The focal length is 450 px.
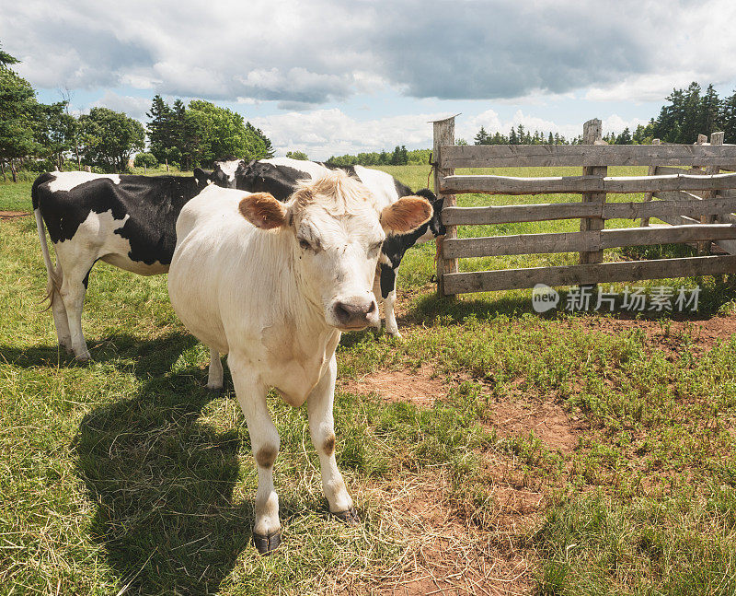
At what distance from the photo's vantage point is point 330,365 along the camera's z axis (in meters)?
3.18

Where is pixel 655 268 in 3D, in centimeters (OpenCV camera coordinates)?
(466, -48, 722)

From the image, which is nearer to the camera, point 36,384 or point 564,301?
point 36,384

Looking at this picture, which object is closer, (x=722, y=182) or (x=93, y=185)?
(x=93, y=185)

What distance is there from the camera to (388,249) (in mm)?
6645

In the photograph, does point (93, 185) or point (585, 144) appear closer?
point (93, 185)

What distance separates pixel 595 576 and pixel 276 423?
265cm

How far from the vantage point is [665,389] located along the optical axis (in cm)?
442

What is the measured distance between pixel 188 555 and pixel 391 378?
2.82m

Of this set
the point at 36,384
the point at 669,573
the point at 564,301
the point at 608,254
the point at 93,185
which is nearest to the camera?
the point at 669,573

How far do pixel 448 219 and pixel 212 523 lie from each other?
16.9 feet

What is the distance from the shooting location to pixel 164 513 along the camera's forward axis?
10.2 ft

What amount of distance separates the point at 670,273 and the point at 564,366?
3805 millimetres

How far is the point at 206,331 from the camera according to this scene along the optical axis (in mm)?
3879

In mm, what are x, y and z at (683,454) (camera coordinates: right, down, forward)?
(2529, 1255, 3580)

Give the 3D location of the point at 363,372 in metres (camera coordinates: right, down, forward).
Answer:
(-0.05, 0.88, 5.27)

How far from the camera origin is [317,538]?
2988 mm

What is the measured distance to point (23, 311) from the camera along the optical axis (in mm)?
6660

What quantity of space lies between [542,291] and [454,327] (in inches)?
72.3

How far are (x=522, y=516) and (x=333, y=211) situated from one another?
249 centimetres

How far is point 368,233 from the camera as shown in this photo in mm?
2449

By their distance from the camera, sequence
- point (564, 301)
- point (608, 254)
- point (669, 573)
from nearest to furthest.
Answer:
point (669, 573)
point (564, 301)
point (608, 254)

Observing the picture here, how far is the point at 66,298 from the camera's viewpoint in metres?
5.68
